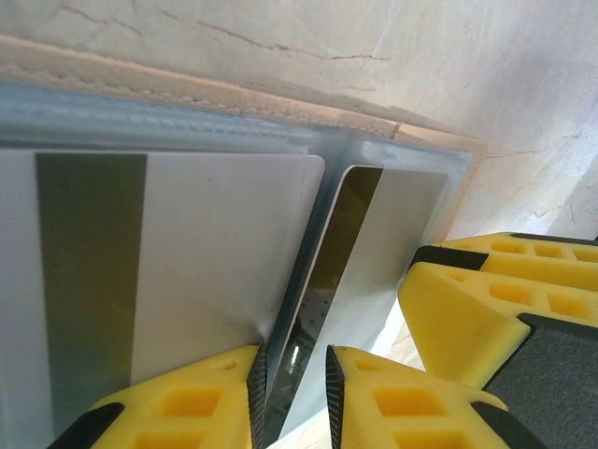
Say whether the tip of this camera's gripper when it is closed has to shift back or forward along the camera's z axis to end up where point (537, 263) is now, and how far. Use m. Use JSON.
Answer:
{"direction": "forward", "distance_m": 0.018}

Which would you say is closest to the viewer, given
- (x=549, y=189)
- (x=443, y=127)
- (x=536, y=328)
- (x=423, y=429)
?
(x=423, y=429)

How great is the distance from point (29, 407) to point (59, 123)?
4.7 cm

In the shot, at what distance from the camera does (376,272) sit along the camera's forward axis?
0.116 meters

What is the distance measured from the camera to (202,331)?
78mm

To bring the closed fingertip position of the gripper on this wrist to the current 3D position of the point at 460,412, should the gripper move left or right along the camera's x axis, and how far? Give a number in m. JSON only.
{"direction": "right", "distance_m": 0.026}

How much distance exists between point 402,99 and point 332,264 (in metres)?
0.045

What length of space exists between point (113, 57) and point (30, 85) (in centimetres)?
1.1

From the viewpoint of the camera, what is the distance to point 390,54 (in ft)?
0.263

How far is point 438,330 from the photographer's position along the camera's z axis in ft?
0.333

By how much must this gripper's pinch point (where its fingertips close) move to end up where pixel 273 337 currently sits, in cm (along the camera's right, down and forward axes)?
(-0.6, -0.5, 0.5)

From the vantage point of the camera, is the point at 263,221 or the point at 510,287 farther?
the point at 510,287

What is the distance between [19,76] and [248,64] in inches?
1.29

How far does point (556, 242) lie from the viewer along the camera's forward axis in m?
0.124

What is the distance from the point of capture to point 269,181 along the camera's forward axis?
0.235 ft

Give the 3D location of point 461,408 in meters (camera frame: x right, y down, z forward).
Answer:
(0.028, 0.031, 0.061)

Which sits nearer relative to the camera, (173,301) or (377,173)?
(173,301)

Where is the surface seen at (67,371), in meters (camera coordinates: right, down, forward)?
(-0.038, 0.025, 0.061)

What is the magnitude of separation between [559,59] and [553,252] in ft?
0.225

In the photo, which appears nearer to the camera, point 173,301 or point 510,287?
point 173,301

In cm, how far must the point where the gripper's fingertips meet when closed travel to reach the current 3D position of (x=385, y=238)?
4.4

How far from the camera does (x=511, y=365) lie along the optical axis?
85mm

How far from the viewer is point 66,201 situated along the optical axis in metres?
0.050

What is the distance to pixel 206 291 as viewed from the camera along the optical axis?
74mm

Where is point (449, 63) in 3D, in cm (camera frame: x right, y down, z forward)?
(4.0, -4.2, 9.4)

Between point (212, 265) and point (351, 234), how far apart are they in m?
0.039

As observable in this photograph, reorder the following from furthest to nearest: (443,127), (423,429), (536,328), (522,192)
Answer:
(522,192)
(443,127)
(536,328)
(423,429)
